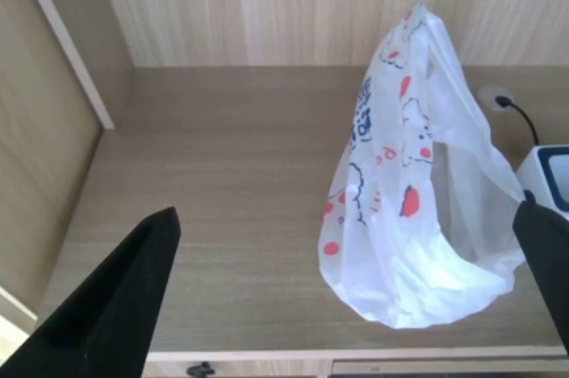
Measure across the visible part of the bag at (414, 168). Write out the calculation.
True span ≈ 20.7 cm
Opposite edges: (346, 148), (520, 199)
Span in pixels = sqrt((520 - 346)^2 + (199 - 148)^2) = 181 px
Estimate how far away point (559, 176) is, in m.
0.501
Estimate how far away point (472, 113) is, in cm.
53.6
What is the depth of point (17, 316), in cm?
48.6
